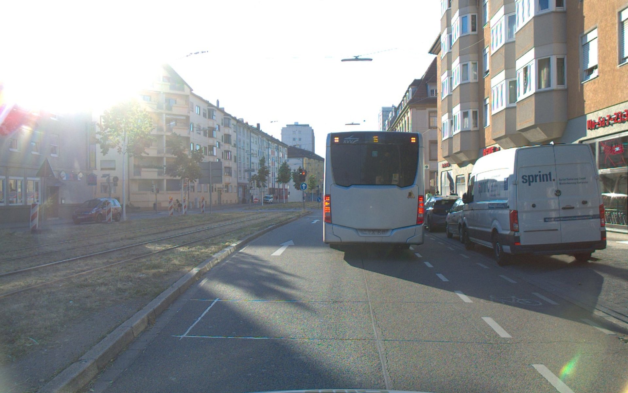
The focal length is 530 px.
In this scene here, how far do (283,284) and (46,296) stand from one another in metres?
3.77

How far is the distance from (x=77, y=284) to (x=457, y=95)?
92.9ft

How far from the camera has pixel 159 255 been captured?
13548 mm

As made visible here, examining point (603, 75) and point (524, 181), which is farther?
point (603, 75)

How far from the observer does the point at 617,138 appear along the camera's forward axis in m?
18.5

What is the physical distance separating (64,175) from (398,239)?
36827 mm

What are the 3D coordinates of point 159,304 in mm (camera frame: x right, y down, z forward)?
(-2126, 1408, 7051)

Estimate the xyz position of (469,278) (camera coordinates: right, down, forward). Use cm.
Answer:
(293, 157, 1029)

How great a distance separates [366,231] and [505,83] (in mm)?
14334

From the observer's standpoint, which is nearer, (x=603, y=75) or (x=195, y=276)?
(x=195, y=276)

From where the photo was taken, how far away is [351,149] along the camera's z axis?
1296 centimetres

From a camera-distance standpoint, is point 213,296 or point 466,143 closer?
point 213,296

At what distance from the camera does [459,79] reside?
107 ft

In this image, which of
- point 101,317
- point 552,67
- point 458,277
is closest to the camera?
point 101,317

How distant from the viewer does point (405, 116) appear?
224ft

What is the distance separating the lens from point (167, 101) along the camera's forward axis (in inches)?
2856

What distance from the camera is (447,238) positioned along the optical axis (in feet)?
64.7

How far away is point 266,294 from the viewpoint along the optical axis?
28.1ft

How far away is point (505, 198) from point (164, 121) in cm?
6368

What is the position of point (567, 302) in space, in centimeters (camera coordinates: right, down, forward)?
(375, 157, 797)

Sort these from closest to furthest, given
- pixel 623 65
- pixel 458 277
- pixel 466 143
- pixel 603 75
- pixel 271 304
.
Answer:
pixel 271 304, pixel 458 277, pixel 623 65, pixel 603 75, pixel 466 143

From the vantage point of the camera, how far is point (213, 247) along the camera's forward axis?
14940mm

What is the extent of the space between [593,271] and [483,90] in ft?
72.9
